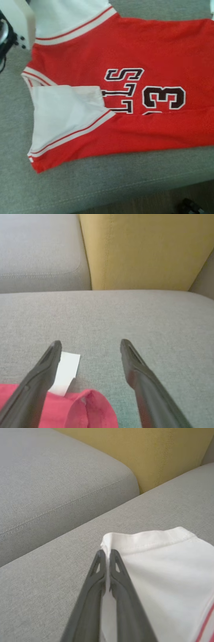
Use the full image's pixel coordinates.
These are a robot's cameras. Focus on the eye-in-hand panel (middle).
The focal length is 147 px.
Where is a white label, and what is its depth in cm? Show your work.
Pixel: (69, 366)
Endpoints: (58, 395), (72, 353)
Size in the image = √((72 - 58)² + (395 - 353)²) = 44 px
True size ≈ 5.5 cm
Distance = focal length · true size / size in the image = 147 · 5.5 / 44 = 18.4 cm
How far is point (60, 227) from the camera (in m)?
0.676
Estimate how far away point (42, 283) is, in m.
0.442
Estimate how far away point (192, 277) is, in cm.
41.9
